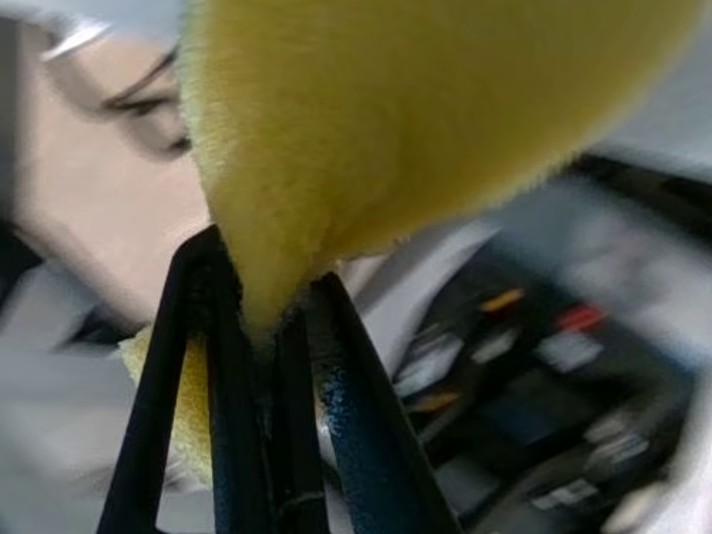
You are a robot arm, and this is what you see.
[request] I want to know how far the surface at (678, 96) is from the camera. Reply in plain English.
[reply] Approximately 334mm.
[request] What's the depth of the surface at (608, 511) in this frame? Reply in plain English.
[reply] Its depth is about 1159mm.
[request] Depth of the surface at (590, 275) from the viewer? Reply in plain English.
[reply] Roughly 1018mm.
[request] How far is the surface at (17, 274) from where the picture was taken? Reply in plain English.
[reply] 567mm or so.
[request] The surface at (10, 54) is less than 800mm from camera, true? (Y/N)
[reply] N
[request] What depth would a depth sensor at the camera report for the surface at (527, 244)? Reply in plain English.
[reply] The camera is 1061mm from the surface at (527, 244).
